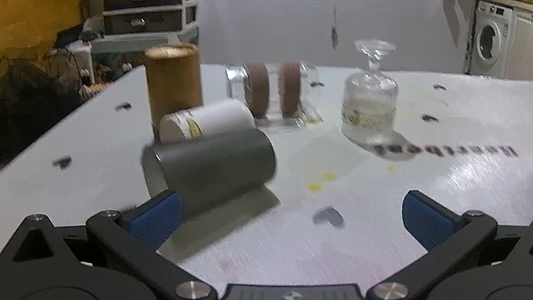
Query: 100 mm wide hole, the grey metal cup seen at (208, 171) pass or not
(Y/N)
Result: Y.
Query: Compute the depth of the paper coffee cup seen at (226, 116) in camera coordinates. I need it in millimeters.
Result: Estimated at 372 mm.
